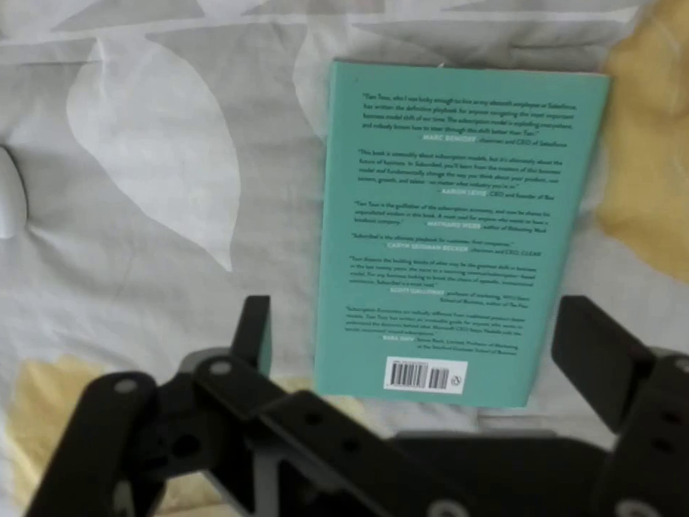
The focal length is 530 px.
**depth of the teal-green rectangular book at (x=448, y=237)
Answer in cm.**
about 35.7 cm

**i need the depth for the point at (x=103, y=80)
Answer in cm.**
about 32.2 cm

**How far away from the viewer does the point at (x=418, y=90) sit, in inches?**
about 12.6 in

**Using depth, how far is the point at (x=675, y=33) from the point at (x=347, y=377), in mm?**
about 302 mm

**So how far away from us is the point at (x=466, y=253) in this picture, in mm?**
about 362 mm

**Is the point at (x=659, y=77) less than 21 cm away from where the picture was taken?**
no

